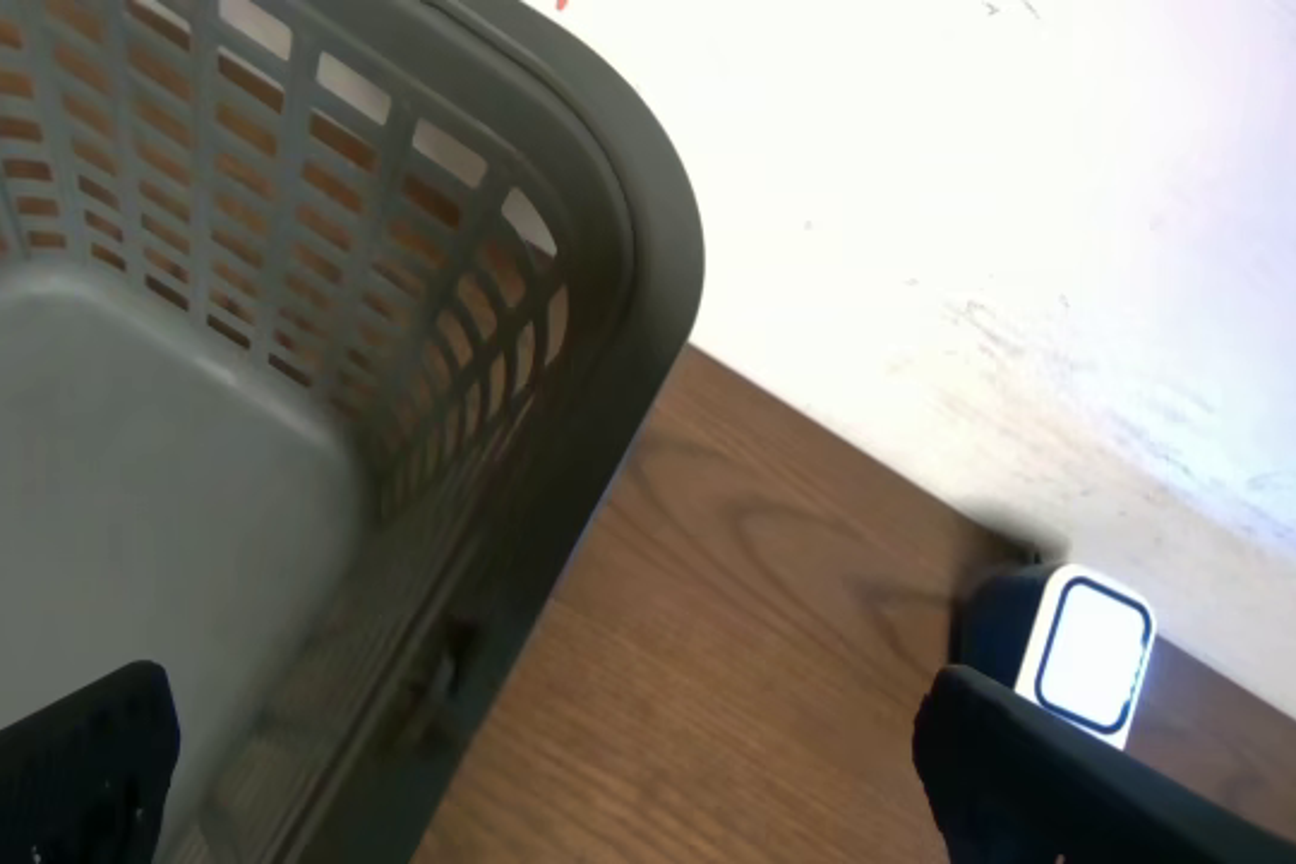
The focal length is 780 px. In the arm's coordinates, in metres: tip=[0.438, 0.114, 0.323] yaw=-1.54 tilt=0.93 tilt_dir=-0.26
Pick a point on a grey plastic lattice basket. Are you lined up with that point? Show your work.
Grey plastic lattice basket: at (606, 217)
Spot straight below the gripper: (425, 732)
Gap right in the image ≈ 0.040 m
Gap up in the image ≈ 0.131 m
Image right, in the arm's axes = (cos(yaw), sin(yaw)) = (cos(-1.54), sin(-1.54)) = (0.031, -1.000)
Image up, in the arm's axes = (-sin(yaw), cos(yaw)) = (1.000, 0.031)
Move = gap right · image right + gap up · image up = 0.040 · (0.031, -1.000) + 0.131 · (1.000, 0.031) = (0.132, -0.036) m
Goal = tip + move = (0.438, 0.114) + (0.132, -0.036) = (0.570, 0.078) m
Length of the move = √(0.132² + (-0.036)²) = 0.137 m
Lined up (within 0.02 m)? 0.137 ≥ 0.02, so no
